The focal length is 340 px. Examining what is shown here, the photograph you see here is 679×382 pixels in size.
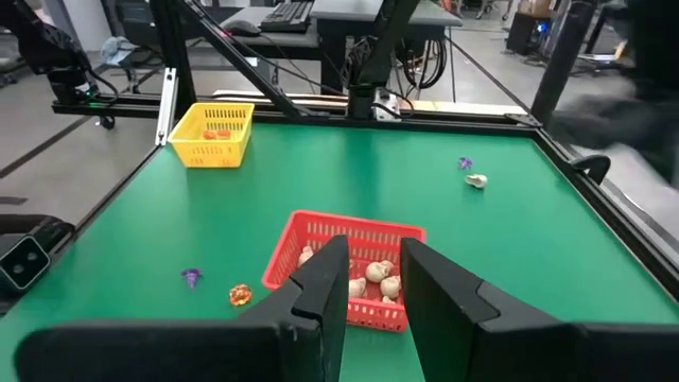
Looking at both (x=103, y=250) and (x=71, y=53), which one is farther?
(x=71, y=53)

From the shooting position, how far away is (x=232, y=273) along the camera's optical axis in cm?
39.2

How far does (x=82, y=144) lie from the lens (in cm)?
213.5

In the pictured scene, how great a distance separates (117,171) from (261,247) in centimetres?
190.0

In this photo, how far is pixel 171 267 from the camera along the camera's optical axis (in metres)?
0.393

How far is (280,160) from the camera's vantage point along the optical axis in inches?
23.73

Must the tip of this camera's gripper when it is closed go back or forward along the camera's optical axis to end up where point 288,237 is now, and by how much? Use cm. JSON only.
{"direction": "forward", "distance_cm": 26.6}

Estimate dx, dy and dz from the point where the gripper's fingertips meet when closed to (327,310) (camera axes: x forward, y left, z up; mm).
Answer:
(-42, 14, -5)

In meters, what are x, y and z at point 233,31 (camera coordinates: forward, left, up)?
(1.056, 0.341, 0.499)

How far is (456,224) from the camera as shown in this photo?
19.13 inches

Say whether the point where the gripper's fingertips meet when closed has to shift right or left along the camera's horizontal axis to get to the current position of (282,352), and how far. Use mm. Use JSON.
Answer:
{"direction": "left", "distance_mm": 18}

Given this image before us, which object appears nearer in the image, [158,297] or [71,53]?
[158,297]

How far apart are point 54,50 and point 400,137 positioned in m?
0.667

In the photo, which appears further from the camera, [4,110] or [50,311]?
[4,110]

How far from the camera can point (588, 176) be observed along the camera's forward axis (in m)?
0.574

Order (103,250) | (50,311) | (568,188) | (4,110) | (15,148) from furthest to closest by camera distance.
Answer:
1. (4,110)
2. (15,148)
3. (568,188)
4. (103,250)
5. (50,311)

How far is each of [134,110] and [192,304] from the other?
540 mm

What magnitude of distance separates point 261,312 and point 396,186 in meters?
0.506

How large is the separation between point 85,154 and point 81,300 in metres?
2.155

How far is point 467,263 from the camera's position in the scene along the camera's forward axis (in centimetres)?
42.5

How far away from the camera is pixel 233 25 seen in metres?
1.064

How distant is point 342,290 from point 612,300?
0.443 metres

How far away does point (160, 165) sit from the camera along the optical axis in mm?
568

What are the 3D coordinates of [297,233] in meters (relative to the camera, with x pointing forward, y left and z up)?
(0.401, 0.054, -0.048)

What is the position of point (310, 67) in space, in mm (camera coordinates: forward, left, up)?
(1150, 113, 420)

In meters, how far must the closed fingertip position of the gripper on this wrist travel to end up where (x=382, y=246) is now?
0.297

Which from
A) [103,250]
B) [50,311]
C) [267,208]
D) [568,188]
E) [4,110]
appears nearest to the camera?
[50,311]
